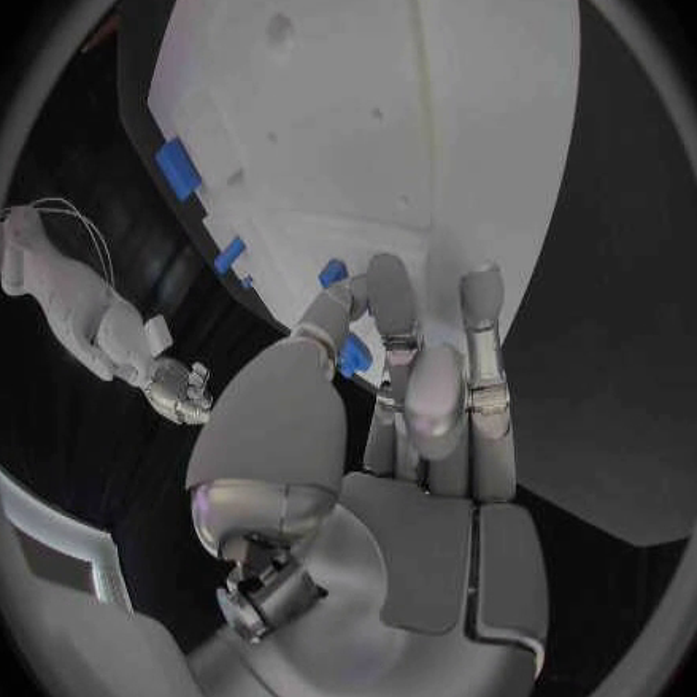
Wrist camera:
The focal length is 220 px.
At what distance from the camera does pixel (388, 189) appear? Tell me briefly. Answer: Estimated at 8.7 centimetres.
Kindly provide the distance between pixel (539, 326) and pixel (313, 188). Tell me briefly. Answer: Around 14.6 centimetres, point to point.
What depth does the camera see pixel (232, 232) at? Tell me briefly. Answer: Looks like 22.4 centimetres.
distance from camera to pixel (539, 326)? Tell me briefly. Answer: Approximately 9.4 centimetres.
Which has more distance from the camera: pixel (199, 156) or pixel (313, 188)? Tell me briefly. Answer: Pixel (199, 156), I'd say.
